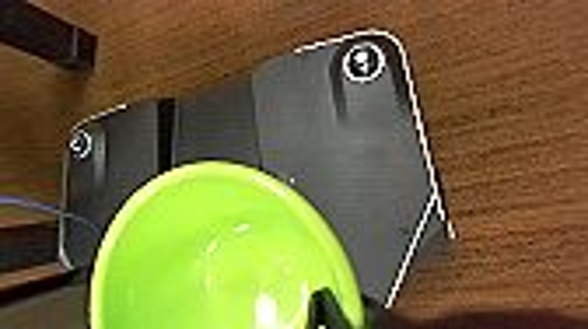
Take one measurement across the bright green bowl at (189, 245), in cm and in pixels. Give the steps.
Physical size ≈ 10.4 cm
Endpoints: (103, 245), (337, 245)
Size in pixels = 337 − 103 = 234 px
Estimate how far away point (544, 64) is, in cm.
55.1
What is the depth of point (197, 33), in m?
0.816
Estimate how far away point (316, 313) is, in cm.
10.5
